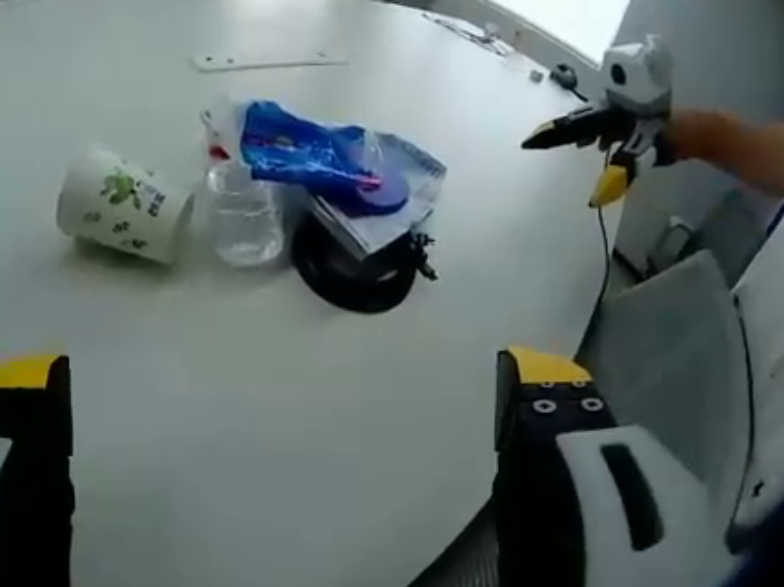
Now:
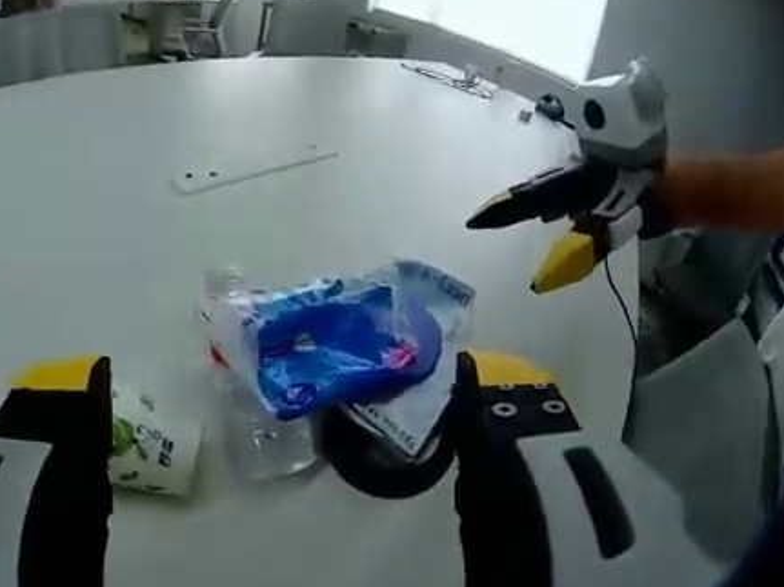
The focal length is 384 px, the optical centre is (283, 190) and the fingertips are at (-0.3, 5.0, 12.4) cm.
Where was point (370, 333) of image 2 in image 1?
[342, 159]
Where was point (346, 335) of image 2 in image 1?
[321, 152]
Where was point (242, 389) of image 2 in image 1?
[229, 175]
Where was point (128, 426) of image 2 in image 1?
[130, 180]
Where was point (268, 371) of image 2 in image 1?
[249, 150]
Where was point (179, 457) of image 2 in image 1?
[166, 210]
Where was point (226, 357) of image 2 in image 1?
[220, 143]
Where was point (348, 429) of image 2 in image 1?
[315, 237]
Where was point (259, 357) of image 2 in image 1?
[243, 132]
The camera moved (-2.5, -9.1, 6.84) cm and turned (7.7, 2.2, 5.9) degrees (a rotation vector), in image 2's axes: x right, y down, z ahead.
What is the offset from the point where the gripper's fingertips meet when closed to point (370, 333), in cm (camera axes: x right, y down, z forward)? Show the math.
In image 1: (342, 159)
Lens distortion: too large to triangulate
Depth by eye: about 25.8 cm
Right of the camera: about 6.3 cm
Down from the camera: about 10.3 cm
Offset = (right, down, depth) - fingertips = (6.3, 10.3, 25.8) - (-0.3, 5.0, 12.4) = (6.6, 5.3, 13.4) cm
Is that point where the fingertips would close? no
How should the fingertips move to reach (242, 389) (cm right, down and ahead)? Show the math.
In image 1: (229, 175)
Lens distortion: too large to triangulate
Depth by eye: about 21.3 cm
Right of the camera: about -2.5 cm
Down from the camera: about 12.3 cm
Offset = (right, down, depth) - fingertips = (-2.5, 12.3, 21.3) - (-0.3, 5.0, 12.4) = (-2.2, 7.3, 8.9) cm
Is that point where the fingertips would close? no
